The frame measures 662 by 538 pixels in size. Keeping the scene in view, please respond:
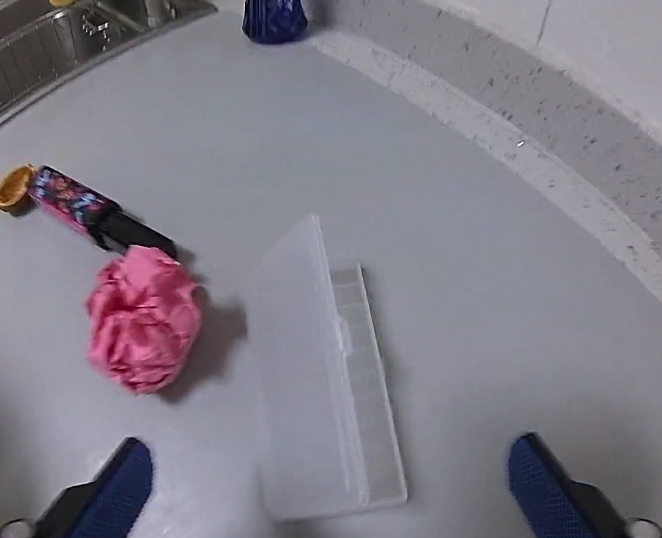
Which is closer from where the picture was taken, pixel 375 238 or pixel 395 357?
pixel 395 357

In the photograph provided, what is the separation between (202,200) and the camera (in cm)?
23.6

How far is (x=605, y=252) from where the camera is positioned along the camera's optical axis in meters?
0.215

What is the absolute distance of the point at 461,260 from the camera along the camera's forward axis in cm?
21.1

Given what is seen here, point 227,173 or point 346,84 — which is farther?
point 346,84

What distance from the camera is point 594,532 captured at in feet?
0.201

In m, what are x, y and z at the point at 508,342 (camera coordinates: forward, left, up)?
(0.186, -0.082, -0.032)

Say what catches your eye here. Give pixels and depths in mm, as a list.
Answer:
- cup (15, 187): 241 mm

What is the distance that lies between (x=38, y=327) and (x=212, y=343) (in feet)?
0.338

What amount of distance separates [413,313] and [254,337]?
0.072m

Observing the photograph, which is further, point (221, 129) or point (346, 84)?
point (346, 84)

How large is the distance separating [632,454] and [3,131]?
1.675 ft

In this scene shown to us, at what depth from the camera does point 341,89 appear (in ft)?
0.964

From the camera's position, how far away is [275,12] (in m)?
0.315

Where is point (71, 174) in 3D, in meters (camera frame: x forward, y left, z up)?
(0.257, 0.177, 0.070)

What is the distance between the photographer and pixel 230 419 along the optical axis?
169mm

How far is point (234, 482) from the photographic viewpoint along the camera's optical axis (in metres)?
0.154

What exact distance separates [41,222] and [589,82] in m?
0.344
